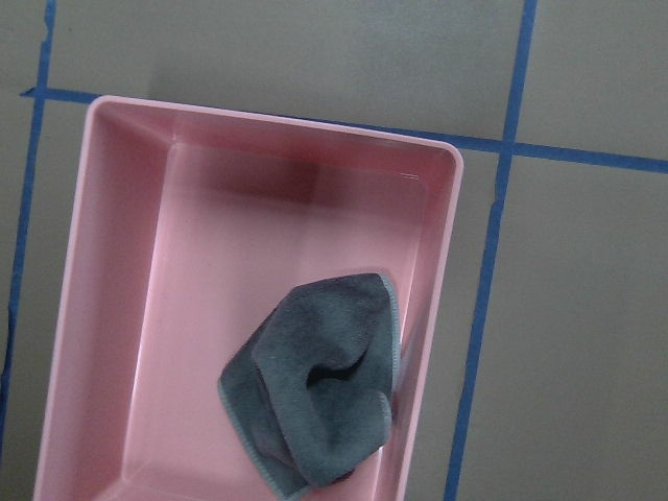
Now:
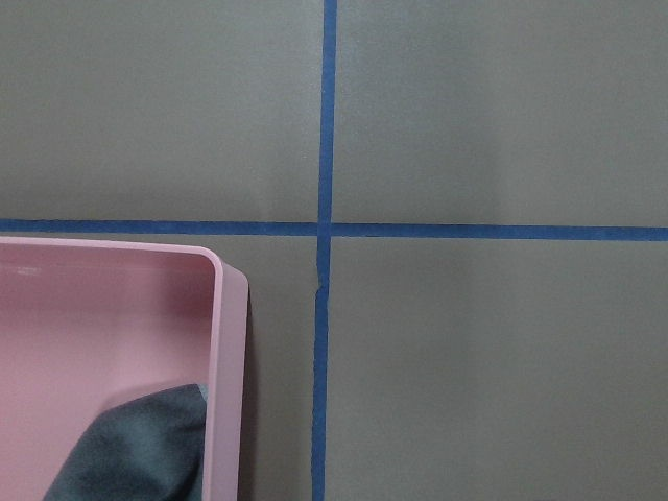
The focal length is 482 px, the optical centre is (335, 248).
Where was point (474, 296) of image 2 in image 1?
[640, 225]
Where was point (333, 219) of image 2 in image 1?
[517, 139]
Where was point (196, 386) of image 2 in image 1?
[378, 276]
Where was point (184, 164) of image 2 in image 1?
[380, 72]
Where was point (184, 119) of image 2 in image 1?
[385, 29]
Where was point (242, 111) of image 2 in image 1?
[442, 26]
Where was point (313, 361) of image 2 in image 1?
[481, 267]
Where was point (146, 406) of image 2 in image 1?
[336, 286]
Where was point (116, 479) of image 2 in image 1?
[313, 342]
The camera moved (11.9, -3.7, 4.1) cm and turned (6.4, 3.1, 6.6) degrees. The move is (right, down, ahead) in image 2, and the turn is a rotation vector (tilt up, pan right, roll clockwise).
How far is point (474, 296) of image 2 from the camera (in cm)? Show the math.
Match in image 1: (640, 225)
Lens distortion: small
Without the rotation = (640, 225) rotated by (-6.4, -3.1, -6.6) degrees = (602, 246)
Disparity in x = 602 − 474 = 128 px
Pixels from centre = 602 − 335 = 267 px
Depth = (focal length × move right − pixels from centre × move ahead) ÷ disparity = (482 × 11.9 − 267 × 4.1) ÷ 128 = (5735.8 − 1094.7) ÷ 128 = 4641.1 ÷ 128 = 36.3 cm
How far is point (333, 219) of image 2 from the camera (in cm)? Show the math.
Match in image 1: (517, 139)
Lens distortion: small
Without the rotation = (517, 139) rotated by (-6.4, -3.1, -6.6) degrees = (474, 178)
Disparity in x = 474 − 333 = 141 px
Pixels from centre = 474 − 335 = 139 px
Depth = (focal length × move right − pixels from centre × move ahead) ÷ disparity = (482 × 11.9 − 139 × 4.1) ÷ 141 = (5735.8 − 569.9) ÷ 141 = 5165.9 ÷ 141 = 36.6 cm
